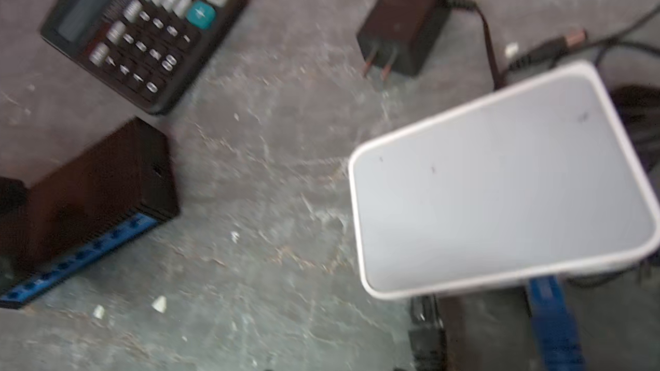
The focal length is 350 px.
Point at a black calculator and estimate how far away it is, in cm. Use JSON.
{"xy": [141, 18], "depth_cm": 28.1}
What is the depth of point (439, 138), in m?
0.15
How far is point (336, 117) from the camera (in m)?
0.21
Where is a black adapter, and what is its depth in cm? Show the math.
Position in the image: (400, 29)
Edge pixels: (373, 5), (436, 39)
Size in pixels = sqrt((436 - 373)^2 + (39 - 5)^2) = 72 px
Actual size: about 4.0 cm
Distance from the camera = focal length * actual size / size in pixels = 350 * 4.0 / 72 = 19.4 cm
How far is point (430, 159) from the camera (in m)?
0.15
